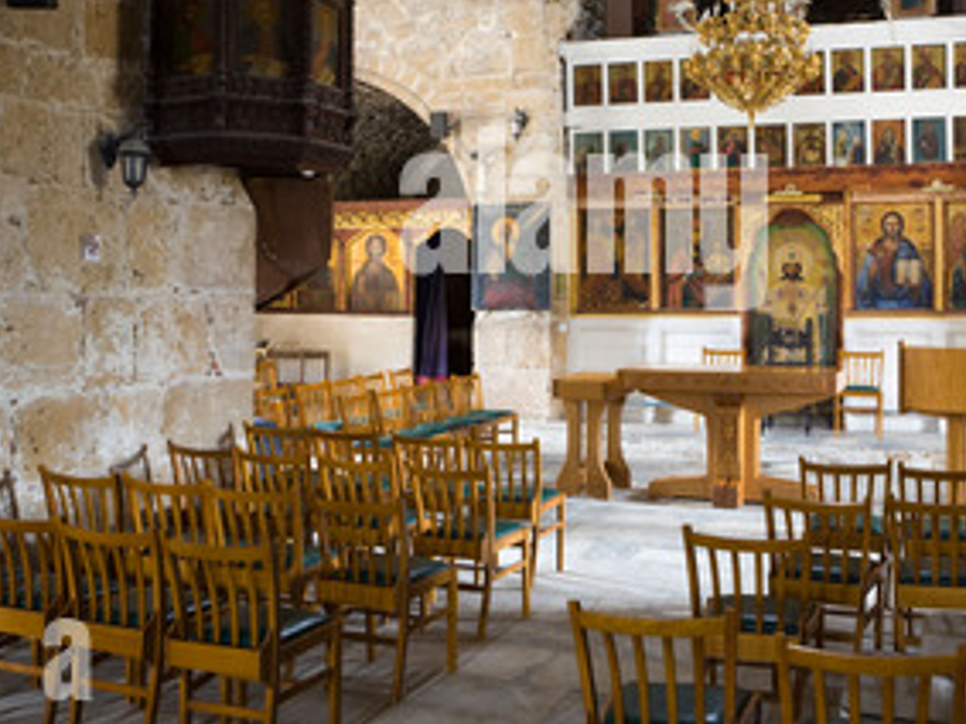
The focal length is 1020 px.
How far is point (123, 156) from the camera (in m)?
5.363
